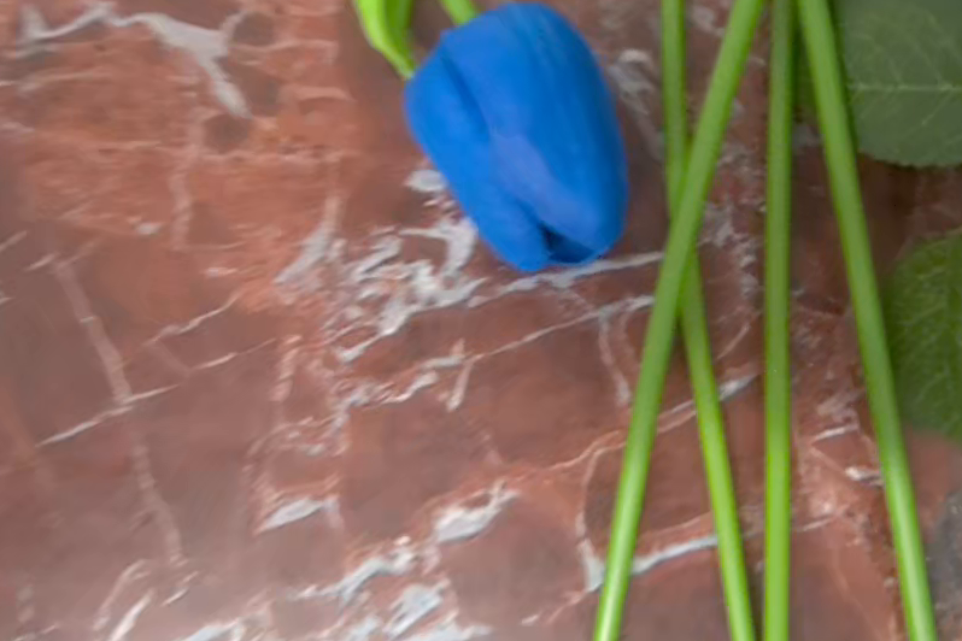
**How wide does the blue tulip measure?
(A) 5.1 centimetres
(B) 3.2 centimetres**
(B)

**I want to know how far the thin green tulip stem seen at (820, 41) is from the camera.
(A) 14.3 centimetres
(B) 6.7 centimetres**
(A)

